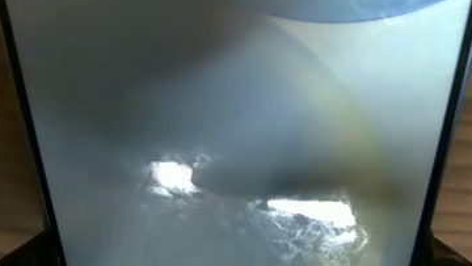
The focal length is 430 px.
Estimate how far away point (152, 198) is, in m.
0.08
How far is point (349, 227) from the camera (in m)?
0.08
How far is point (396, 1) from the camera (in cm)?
6.4
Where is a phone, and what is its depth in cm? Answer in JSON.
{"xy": [240, 7], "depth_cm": 6.5}
